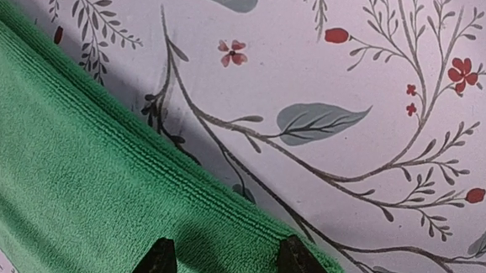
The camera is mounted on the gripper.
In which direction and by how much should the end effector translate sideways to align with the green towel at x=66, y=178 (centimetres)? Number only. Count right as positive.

-7.2

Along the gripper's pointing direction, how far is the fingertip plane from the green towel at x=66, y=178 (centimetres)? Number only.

2.6

